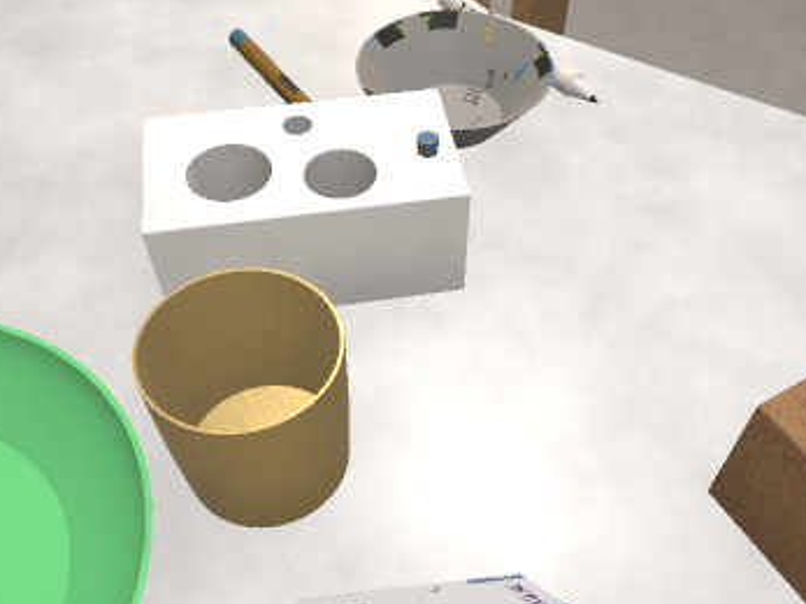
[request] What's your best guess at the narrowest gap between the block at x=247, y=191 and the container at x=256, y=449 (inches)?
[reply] 1.5
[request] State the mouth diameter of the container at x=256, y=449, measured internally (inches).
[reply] 2.7
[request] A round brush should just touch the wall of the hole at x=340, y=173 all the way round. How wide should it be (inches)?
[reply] 1.2
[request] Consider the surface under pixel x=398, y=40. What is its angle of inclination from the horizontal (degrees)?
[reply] 51
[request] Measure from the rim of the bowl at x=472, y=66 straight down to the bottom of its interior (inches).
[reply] 1.2
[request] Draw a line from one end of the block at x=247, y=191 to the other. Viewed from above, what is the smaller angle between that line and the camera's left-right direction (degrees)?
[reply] 10
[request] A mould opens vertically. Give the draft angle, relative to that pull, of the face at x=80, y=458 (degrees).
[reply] 59
